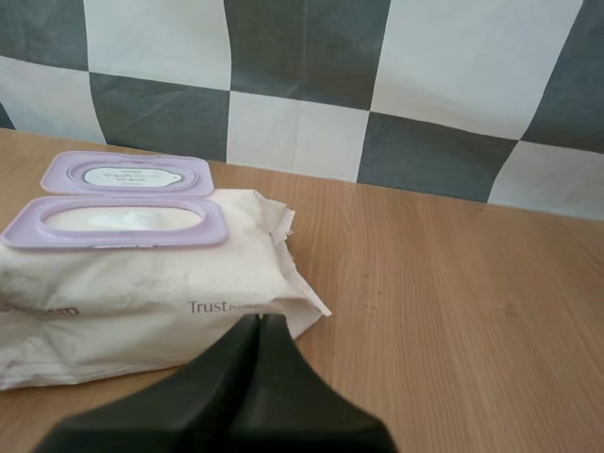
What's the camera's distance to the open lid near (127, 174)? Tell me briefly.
The distance between the lens and the open lid near (127, 174) is 26.6cm.

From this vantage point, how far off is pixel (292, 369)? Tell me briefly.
In this image, the depth of pixel (292, 369) is roughly 7.8cm.

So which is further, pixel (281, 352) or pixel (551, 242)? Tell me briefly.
Between pixel (281, 352) and pixel (551, 242), the more distant from the lens is pixel (551, 242).

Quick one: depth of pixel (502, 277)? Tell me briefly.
The z-distance from the camera to pixel (502, 277) is 33.0cm.

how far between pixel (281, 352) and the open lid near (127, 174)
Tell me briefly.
The vector from pixel (281, 352) to the open lid near (127, 174) has a length of 22.9cm.

